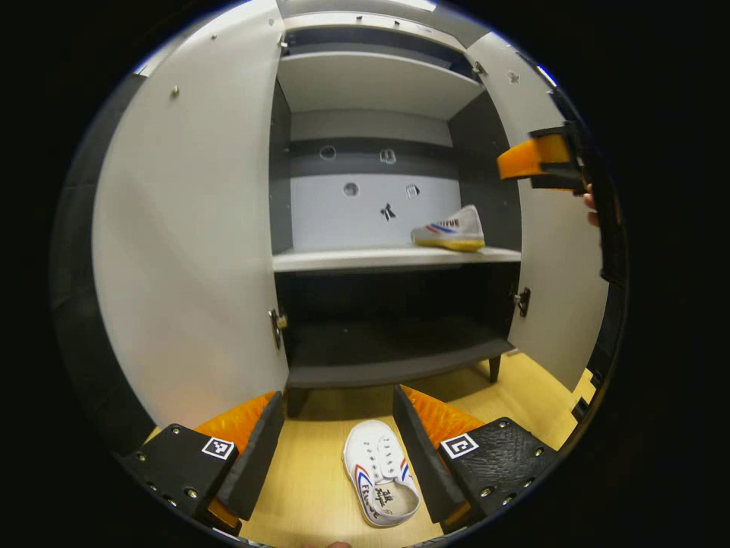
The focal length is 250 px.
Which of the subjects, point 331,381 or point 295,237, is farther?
point 295,237

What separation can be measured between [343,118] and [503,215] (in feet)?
1.55

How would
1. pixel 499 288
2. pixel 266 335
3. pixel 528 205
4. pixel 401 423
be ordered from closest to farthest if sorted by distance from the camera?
pixel 401 423 → pixel 266 335 → pixel 528 205 → pixel 499 288

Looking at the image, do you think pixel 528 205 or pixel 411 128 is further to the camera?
pixel 411 128

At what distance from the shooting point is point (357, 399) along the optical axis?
0.43 meters

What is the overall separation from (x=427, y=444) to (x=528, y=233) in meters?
0.44

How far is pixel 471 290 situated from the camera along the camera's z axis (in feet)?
1.85

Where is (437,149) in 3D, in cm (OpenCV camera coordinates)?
(20.9, -38.4, 56.3)

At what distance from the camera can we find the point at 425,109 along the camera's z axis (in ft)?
1.66

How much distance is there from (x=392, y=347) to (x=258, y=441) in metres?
0.36

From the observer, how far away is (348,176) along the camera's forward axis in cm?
54.7

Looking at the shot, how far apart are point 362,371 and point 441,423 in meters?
0.26

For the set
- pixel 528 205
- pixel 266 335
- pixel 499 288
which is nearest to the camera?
pixel 266 335

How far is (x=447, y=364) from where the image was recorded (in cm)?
35.4

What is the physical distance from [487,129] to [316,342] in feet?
2.12

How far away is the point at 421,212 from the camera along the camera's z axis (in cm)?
59.3

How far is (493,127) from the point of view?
38.2 centimetres

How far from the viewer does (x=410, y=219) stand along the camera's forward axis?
1.951ft

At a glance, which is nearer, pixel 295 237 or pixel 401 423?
pixel 401 423

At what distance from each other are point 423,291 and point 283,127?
1.779 ft

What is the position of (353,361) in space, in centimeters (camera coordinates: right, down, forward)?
(-1.7, 16.1, 37.2)

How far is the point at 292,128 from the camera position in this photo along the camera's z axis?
0.49 metres

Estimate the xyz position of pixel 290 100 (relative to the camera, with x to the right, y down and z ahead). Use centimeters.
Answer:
(-16.2, -48.1, 42.2)
